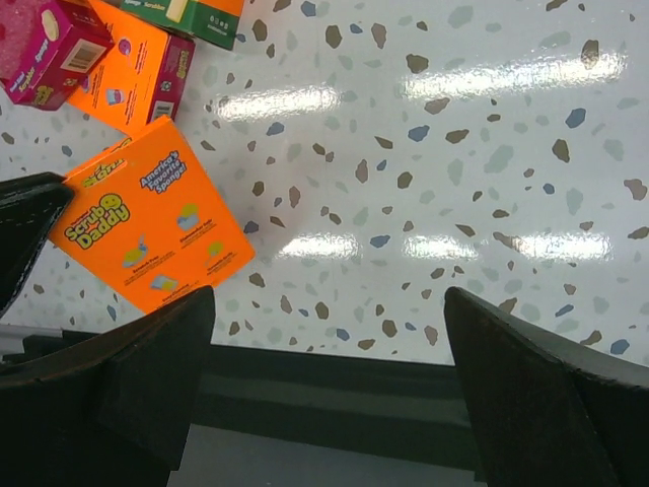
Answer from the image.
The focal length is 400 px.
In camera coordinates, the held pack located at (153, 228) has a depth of 11 in.
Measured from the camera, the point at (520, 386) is 4 in away.
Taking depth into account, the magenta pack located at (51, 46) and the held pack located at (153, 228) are 8 in apart.
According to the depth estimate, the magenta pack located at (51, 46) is 13 in from the camera.
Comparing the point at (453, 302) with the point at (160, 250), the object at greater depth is the point at (160, 250).
